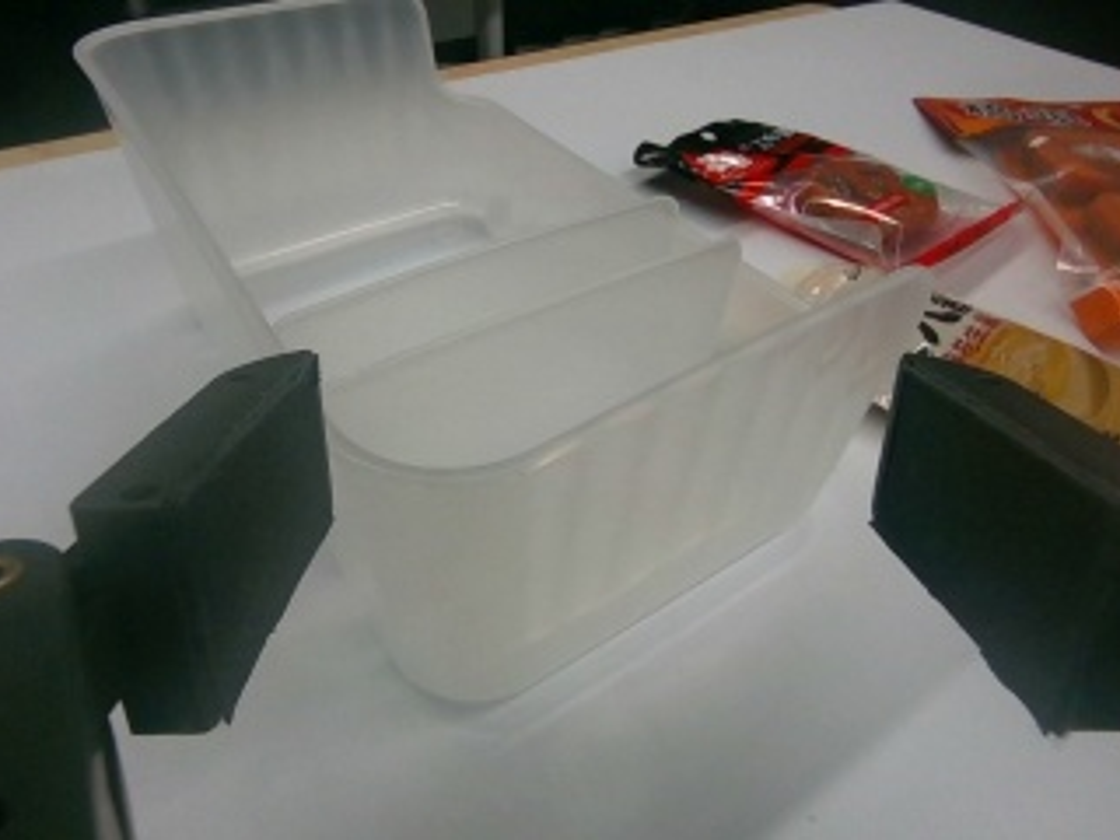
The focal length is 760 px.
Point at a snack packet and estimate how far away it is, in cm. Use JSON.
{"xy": [894, 218], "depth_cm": 31.7}
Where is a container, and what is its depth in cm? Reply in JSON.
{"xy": [435, 285], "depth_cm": 19.4}
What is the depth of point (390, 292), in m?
0.19
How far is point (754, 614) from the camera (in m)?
0.20
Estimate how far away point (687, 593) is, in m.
0.20
